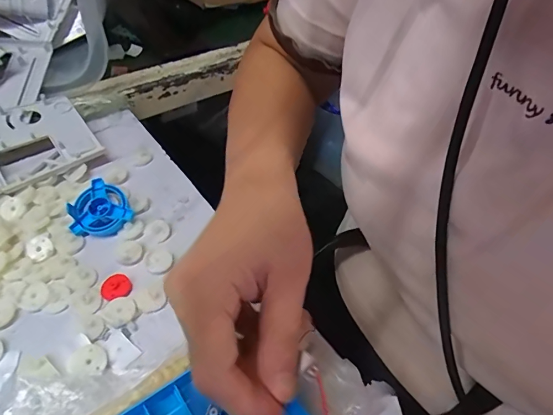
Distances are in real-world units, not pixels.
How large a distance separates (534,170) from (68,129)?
443 mm

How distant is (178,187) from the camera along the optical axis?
414 millimetres

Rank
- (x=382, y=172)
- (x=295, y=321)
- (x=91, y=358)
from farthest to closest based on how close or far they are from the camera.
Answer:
1. (x=91, y=358)
2. (x=382, y=172)
3. (x=295, y=321)

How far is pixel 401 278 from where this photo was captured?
26.6 centimetres

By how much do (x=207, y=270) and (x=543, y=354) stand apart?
17.0cm

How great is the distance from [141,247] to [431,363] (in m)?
0.25

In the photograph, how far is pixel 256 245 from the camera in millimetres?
198

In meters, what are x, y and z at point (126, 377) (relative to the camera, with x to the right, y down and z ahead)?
(-0.102, 0.116, 0.276)

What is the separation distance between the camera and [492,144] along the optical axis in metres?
0.20

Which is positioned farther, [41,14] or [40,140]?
[41,14]

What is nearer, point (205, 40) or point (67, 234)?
point (67, 234)

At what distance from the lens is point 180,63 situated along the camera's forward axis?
1.877ft

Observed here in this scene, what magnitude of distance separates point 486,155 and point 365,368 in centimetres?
23.0

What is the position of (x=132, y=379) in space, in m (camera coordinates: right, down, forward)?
(-0.097, 0.117, 0.274)

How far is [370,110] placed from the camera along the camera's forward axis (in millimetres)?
261

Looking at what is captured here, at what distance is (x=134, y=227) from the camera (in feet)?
1.22

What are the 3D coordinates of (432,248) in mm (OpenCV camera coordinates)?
(89, 23, 230)

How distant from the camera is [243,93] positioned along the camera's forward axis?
0.36 meters

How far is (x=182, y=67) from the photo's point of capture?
0.56 m

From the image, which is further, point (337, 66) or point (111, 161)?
point (111, 161)

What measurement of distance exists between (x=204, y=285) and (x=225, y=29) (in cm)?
67.8

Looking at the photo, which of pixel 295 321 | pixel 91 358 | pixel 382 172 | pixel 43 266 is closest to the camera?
pixel 295 321

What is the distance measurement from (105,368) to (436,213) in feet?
0.79
